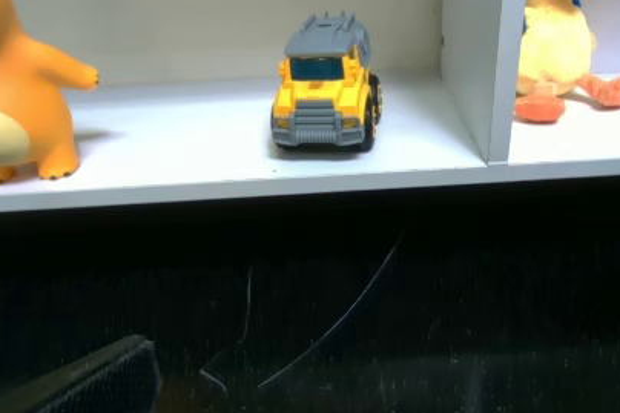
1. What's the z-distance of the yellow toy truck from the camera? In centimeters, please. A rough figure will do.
29
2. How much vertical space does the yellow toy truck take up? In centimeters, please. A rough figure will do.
7
